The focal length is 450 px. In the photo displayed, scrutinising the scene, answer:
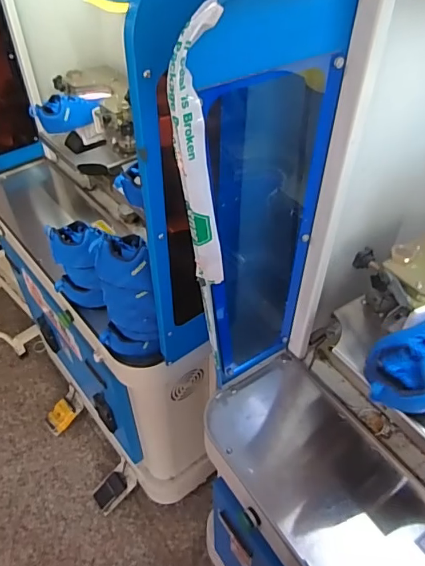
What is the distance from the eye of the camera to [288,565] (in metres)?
0.655

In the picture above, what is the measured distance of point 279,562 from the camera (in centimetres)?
68.5

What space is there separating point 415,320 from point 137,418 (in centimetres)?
70.9

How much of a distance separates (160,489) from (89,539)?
0.282 m

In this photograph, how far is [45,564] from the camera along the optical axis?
132.3 cm

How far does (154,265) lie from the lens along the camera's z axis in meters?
0.676

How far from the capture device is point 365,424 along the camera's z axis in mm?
761

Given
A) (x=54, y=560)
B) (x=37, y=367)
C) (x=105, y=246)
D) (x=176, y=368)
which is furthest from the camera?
(x=37, y=367)

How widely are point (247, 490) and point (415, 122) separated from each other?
2.090 ft

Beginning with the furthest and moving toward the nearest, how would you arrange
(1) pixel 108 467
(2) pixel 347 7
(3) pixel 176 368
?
(1) pixel 108 467, (3) pixel 176 368, (2) pixel 347 7

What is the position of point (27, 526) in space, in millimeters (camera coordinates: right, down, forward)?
(-572, 754, 1395)

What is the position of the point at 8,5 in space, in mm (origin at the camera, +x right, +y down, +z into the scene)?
(-481, -655, 1063)

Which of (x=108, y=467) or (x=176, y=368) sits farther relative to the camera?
(x=108, y=467)

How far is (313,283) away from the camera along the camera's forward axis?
0.717m

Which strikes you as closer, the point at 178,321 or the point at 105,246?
the point at 105,246

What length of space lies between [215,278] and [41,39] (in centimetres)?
95.8

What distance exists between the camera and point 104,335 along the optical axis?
2.721ft

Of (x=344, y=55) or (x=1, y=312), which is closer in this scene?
(x=344, y=55)

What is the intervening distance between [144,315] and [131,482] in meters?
0.868

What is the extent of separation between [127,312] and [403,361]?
1.421ft

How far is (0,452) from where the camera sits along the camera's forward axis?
1.552 metres

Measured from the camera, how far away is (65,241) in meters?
0.862

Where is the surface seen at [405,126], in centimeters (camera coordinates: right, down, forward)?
(31.0, -25.1, 72.3)
